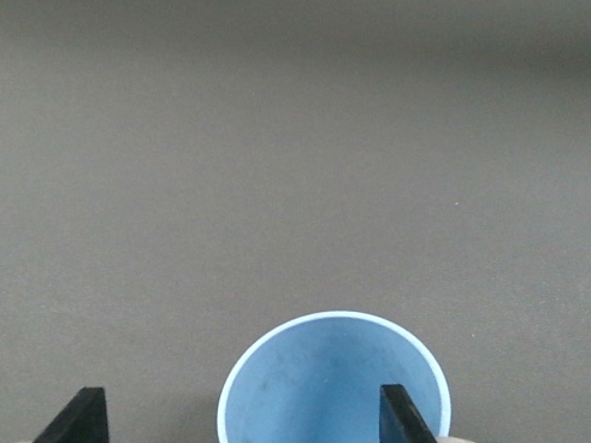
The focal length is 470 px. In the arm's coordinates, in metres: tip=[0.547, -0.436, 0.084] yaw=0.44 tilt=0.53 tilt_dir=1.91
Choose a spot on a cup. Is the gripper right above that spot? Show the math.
Cup: pixel (299, 406)
Going straight down, the gripper lands at: (245, 419)
Gap right in the picture ~ 0.024 m
Gap up in the picture ~ 0.008 m
Picture right, in the arm's axes = (cos(yaw), sin(yaw)) = (cos(0.44), sin(0.44)) = (0.905, 0.426)
Picture up, in the arm's axes = (-sin(yaw), cos(yaw)) = (-0.426, 0.905)
Move = gap right * picture right + gap up * picture up = 0.024 * (0.905, 0.426) + 0.008 * (-0.426, 0.905) = (0.018, 0.017) m
Goal = tip + move = (0.547, -0.436) + (0.018, 0.017) = (0.565, -0.419) m
Length of the move = sqrt(0.018**2 + 0.017**2) = 0.025 m
Lined up (within 0.02 m)? 0.025 >= 0.02, so no
